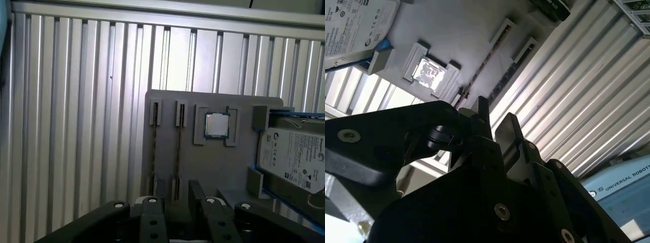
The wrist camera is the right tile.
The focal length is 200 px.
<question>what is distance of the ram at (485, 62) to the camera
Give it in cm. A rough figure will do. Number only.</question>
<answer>27</answer>
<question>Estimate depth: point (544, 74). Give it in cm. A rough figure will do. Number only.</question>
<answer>28</answer>
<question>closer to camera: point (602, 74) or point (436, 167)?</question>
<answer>point (602, 74)</answer>
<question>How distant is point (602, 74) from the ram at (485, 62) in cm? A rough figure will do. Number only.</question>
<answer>17</answer>
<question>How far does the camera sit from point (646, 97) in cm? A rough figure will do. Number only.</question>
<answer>30</answer>
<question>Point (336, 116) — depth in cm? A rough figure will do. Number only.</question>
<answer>31</answer>
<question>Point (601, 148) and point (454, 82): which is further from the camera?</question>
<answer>point (601, 148)</answer>
